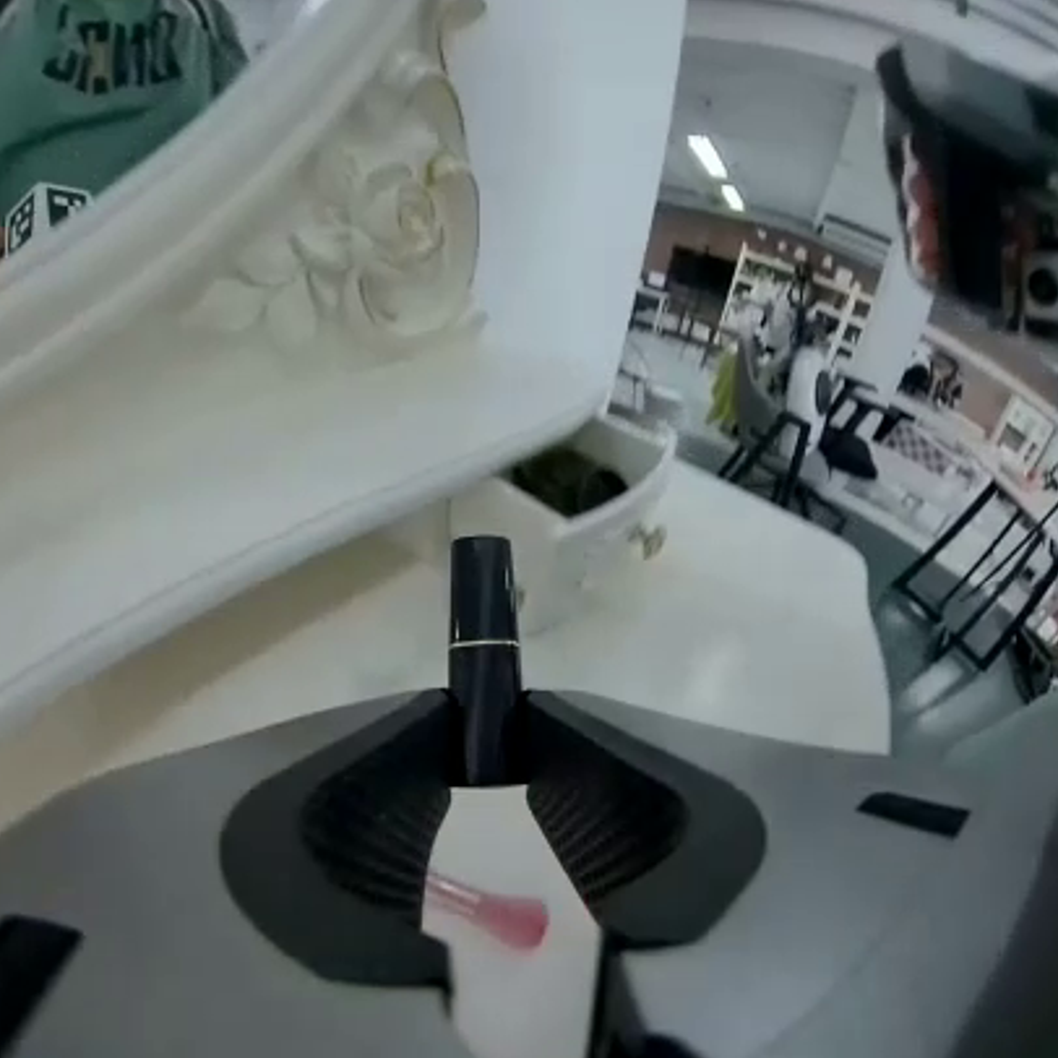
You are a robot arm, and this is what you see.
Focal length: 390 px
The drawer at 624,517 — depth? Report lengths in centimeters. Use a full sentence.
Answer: The distance from the camera to the drawer at 624,517 is 20.8 cm.
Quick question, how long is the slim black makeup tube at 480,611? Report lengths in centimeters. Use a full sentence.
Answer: The longest side of the slim black makeup tube at 480,611 is approximately 7.3 cm.
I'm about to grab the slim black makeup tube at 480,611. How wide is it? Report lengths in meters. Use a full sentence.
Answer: The physical width of the slim black makeup tube at 480,611 comes out to 0.020 m.
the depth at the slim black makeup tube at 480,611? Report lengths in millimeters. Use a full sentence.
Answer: The depth of the slim black makeup tube at 480,611 is 112 mm.
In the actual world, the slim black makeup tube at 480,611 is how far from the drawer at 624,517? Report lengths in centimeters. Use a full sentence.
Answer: The 3D distance between the slim black makeup tube at 480,611 and the drawer at 624,517 comes to 12.3 cm.
